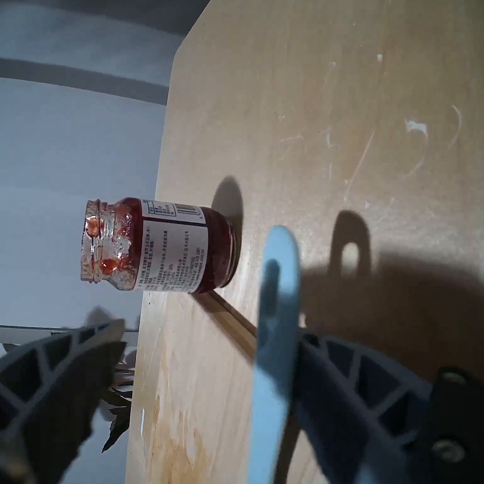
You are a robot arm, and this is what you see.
<question>Does the width of the jam jar exceed 100 millimeters? Return a boolean.</question>
<answer>false</answer>
<question>What's the camera depth reading for the jam jar?</question>
<answer>Roughly 166 millimeters from the viewpoint.</answer>
<question>What's the physical length of the jam jar?</question>
<answer>It comes to about 89 millimeters.</answer>
